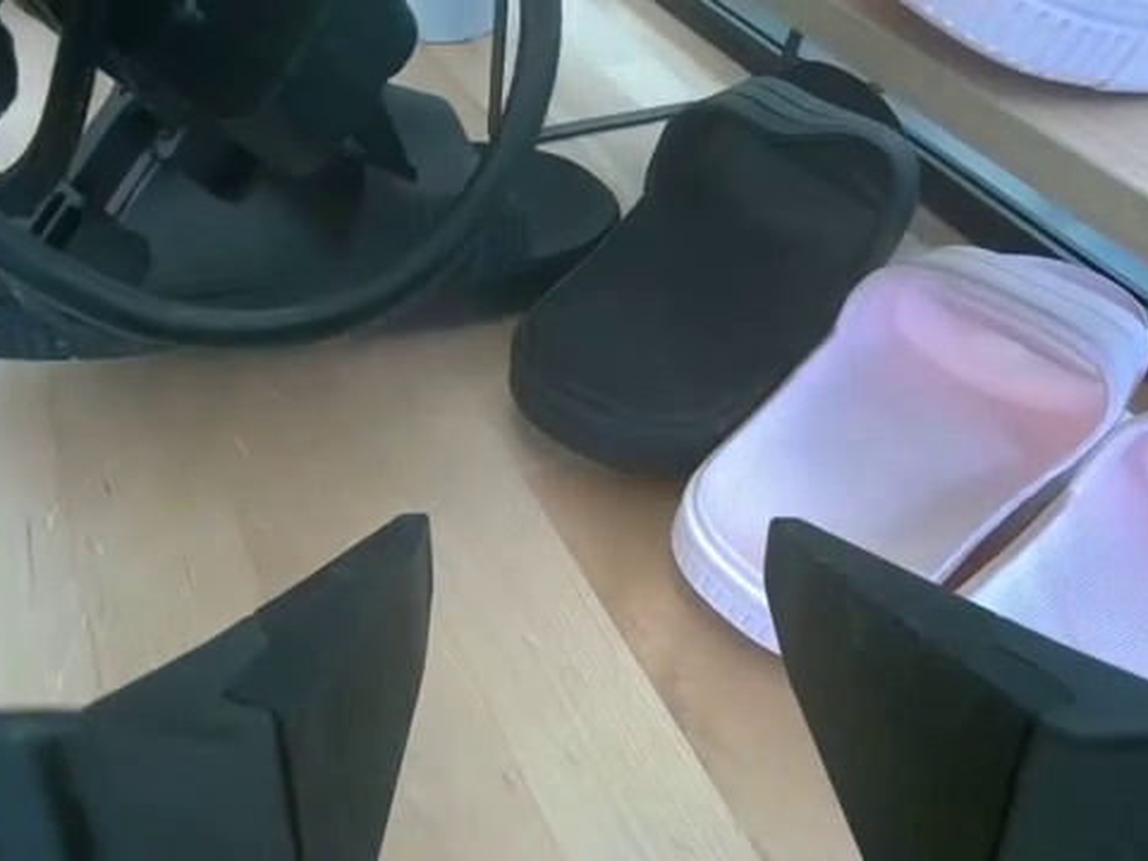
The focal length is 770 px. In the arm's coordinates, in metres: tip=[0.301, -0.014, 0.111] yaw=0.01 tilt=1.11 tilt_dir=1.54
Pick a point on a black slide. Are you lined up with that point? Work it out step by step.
Black slide: at (670, 333)
Spot straight below the gripper: (542, 824)
Offset right in the picture ≈ 0.049 m
Offset up in the picture ≈ 0.171 m
Picture right, in the arm's axes = (cos(yaw), sin(yaw)) = (cos(0.01), sin(0.01)) = (1.000, 0.010)
Picture up, in the arm's axes = (-sin(yaw), cos(yaw)) = (-0.010, 1.000)
Move = offset right * picture right + offset up * picture up = 0.049 * (1.000, 0.010) + 0.171 * (-0.010, 1.000) = (0.047, 0.171) m
Goal = tip + move = (0.301, -0.014) + (0.047, 0.171) = (0.348, 0.157) m
Length of the move = sqrt(0.047^2 + 0.171^2) = 0.177 m
Lined up (within 0.02 m)? 0.177 >= 0.02, so no
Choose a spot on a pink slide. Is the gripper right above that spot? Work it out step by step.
Pink slide: at (957, 395)
Spot straight below the gripper: (542, 824)
Offset right in the picture ≈ 0.160 m
Offset up in the picture ≈ 0.149 m
Picture right, in the arm's axes = (cos(yaw), sin(yaw)) = (cos(0.01), sin(0.01)) = (1.000, 0.010)
Picture up, in the arm's axes = (-sin(yaw), cos(yaw)) = (-0.010, 1.000)
Move = offset right * picture right + offset up * picture up = 0.160 * (1.000, 0.010) + 0.149 * (-0.010, 1.000) = (0.159, 0.151) m
Goal = tip + move = (0.301, -0.014) + (0.159, 0.151) = (0.460, 0.137) m
Length of the move = sqrt(0.159^2 + 0.151^2) = 0.219 m
Lined up (within 0.02 m)? 0.219 >= 0.02, so no
